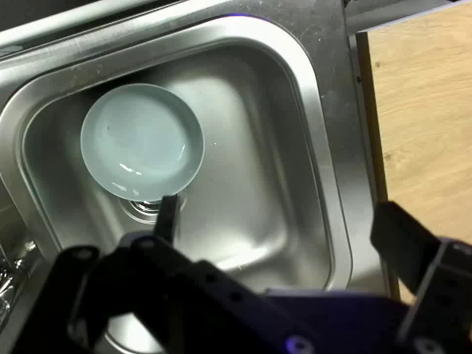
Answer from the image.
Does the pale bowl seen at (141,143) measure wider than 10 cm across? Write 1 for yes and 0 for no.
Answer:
1
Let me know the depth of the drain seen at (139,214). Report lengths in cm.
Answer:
61.3 cm
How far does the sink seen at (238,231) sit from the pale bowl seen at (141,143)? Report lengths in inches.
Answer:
9.1 in
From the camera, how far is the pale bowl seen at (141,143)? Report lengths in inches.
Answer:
22.5 in
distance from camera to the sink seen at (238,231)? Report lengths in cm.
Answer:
64.1 cm
